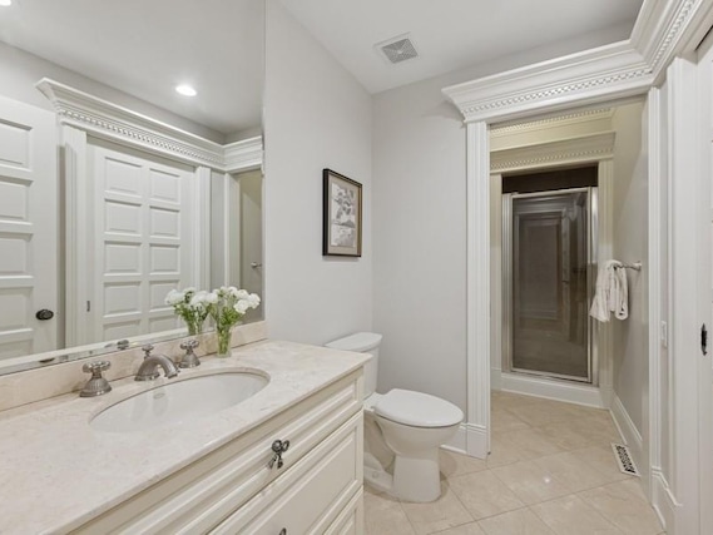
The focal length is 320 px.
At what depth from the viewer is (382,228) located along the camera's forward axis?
8.06ft

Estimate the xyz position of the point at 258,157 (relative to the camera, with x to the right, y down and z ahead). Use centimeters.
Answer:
(-46, -53, 157)

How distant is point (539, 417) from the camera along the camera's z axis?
252 cm

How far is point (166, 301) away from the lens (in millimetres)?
1246

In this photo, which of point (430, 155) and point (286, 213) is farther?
point (430, 155)

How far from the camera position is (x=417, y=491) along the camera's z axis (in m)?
1.67

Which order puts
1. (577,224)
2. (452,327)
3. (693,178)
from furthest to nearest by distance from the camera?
(577,224) → (452,327) → (693,178)

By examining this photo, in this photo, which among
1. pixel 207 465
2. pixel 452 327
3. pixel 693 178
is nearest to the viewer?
pixel 207 465

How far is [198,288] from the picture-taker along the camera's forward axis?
1.34 m

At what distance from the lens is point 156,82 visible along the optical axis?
1.23 m

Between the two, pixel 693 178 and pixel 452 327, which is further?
pixel 452 327

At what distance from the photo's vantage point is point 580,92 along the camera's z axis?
175 centimetres

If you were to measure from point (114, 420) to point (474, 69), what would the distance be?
8.37 feet

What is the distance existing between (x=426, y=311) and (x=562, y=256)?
5.32ft

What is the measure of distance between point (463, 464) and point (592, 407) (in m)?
1.48

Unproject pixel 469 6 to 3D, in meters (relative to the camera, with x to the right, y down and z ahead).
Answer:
(0.59, -1.36, 1.66)

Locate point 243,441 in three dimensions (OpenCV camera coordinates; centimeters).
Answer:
(-27, 41, 79)

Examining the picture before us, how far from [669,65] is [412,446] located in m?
2.11

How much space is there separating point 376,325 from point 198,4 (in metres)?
2.06

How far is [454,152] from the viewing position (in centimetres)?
215

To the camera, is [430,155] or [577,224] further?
[577,224]

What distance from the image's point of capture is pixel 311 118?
1.92m

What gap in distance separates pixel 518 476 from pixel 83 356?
2.15 metres
